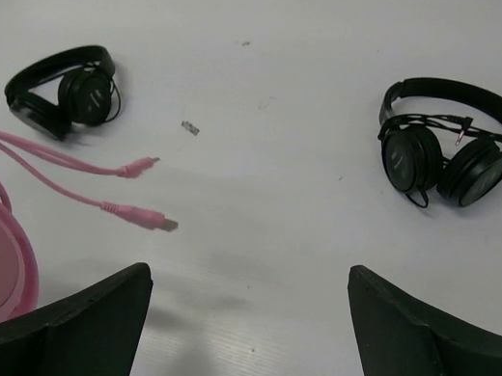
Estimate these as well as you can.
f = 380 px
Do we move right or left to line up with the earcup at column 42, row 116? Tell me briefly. Compared with the jaws, the earcup at column 42, row 116 is off to the left.
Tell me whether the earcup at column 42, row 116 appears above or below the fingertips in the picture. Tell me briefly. The earcup at column 42, row 116 appears above the fingertips in the picture.
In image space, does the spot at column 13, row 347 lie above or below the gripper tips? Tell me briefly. In the image, the spot at column 13, row 347 is below the gripper tips.
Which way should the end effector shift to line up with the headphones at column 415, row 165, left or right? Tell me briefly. With the gripper as reference, the headphones at column 415, row 165 sits to the right.
